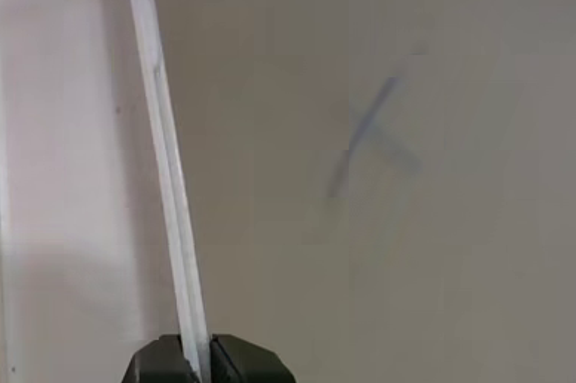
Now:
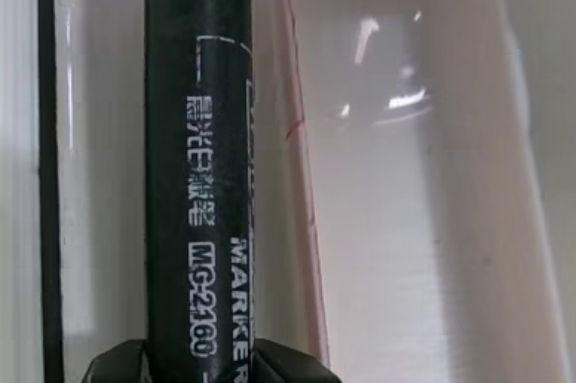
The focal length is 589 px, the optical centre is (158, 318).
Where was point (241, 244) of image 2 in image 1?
moved
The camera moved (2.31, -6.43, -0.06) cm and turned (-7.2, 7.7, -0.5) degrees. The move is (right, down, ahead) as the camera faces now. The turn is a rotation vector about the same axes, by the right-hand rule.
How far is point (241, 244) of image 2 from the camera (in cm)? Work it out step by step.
Match in image 1: it moved, so can't triangulate
Depth ≈ 9.2 cm
